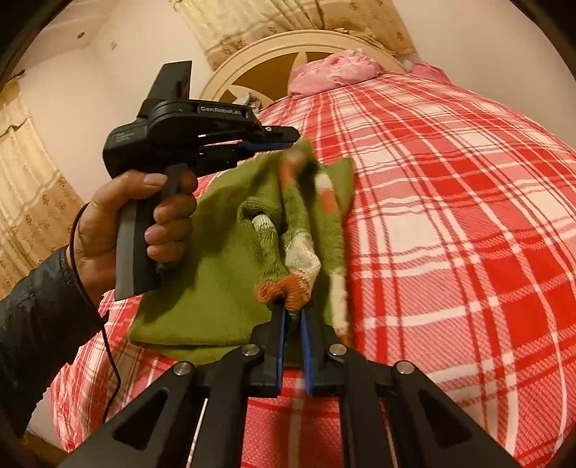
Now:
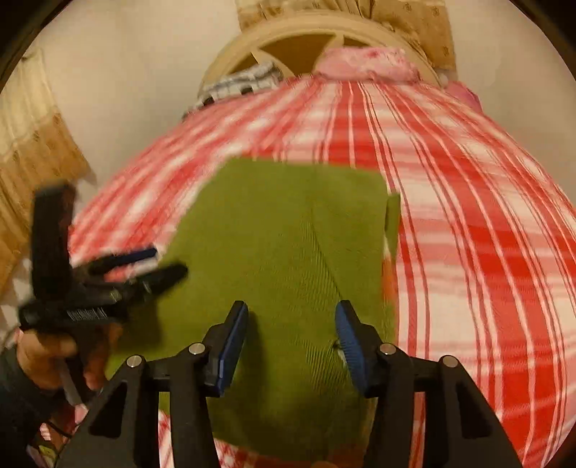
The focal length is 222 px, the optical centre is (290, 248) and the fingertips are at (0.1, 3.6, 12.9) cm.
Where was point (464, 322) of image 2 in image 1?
[424, 230]
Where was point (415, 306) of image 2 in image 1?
[374, 229]
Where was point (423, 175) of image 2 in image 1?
[379, 143]
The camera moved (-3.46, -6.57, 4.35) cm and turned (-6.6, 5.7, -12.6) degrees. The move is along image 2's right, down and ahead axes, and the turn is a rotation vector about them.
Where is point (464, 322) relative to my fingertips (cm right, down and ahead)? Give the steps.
Match in image 1: (424, 230)
Lens distortion: too large to triangulate
Depth by eye ≈ 12.0 cm
Right of the camera ≈ 13.0 cm
Down from the camera ≈ 5.5 cm
From the fingertips = (right, down, depth) − fingertips = (13.0, 5.5, 12.0) − (0.1, 3.6, 12.9) = (12.9, 1.9, -0.9) cm
Between the fingers? no
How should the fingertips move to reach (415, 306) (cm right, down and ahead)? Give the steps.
Match in image 1: (374, 229)
Lens distortion: too large to triangulate
Depth by eye ≈ 14.1 cm
Right of the camera ≈ 9.3 cm
Down from the camera ≈ 4.3 cm
From the fingertips = (right, down, depth) − fingertips = (9.3, 4.3, 14.1) − (0.1, 3.6, 12.9) = (9.2, 0.7, 1.2) cm
Between the fingers? no
